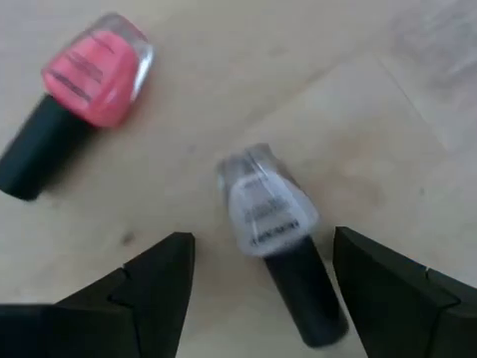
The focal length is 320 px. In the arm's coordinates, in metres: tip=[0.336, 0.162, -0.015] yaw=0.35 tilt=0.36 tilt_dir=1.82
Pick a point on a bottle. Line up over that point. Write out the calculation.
Bottle: at (94, 75)
Where the gripper would land: (261, 238)
Offset right in the image ≈ -0.050 m
Offset up in the image ≈ 0.049 m
Image right, in the arm's axes = (cos(yaw), sin(yaw)) = (cos(0.35), sin(0.35)) = (0.939, 0.343)
Image up, in the arm's axes = (-sin(yaw), cos(yaw)) = (-0.343, 0.939)
Move = offset right × image right + offset up × image up = -0.050 × (0.939, 0.343) + 0.049 × (-0.343, 0.939) = (-0.064, 0.029) m
Target = tip + move = (0.336, 0.162) + (-0.064, 0.029) = (0.272, 0.191) m
Length of the move = √((-0.064)² + 0.029²) = 0.070 m
Already lined up (within 0.02 m)? 0.070 ≥ 0.02, so no
